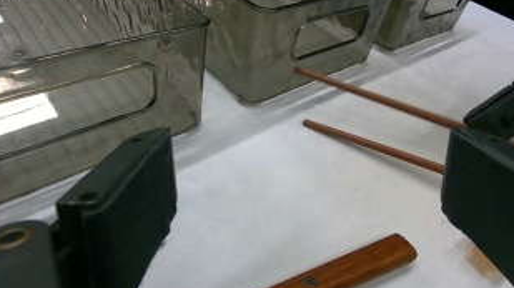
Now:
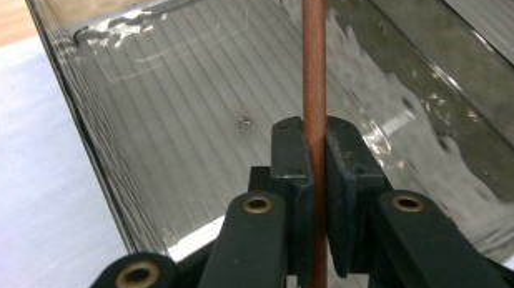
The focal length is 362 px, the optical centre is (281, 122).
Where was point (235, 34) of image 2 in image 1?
[38, 8]
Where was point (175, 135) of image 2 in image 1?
out of view
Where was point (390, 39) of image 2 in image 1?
out of view
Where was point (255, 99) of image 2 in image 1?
[38, 42]
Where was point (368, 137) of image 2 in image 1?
hidden
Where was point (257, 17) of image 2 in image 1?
[63, 1]
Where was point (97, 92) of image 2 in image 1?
out of view
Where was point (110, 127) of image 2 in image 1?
out of view
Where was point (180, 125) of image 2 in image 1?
out of view
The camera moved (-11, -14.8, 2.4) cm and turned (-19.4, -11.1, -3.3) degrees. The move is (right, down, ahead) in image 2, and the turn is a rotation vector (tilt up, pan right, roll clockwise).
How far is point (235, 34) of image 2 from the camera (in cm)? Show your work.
Same point in image 1: (38, 8)
Lens distortion: small
Corrected for the turn = (38, 8) rotated by (19.4, 11.1, 3.3) degrees = (107, -140)
Shift in y = -140 - 34 = -174 px
Pixels from centre = -140 - 122 = -262 px
Depth = (focal length * move down - pixels from centre * move ahead) / shift = (362 * (-14.8) - (-262) * 2.4) / (-174) = (-5357.6 - (-628.8)) / (-174) = -4728.8 / (-174) = 27.2 cm
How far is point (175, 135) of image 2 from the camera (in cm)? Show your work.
Same point in image 1: out of view, so can't triangulate
Estimated depth: about 22.7 cm
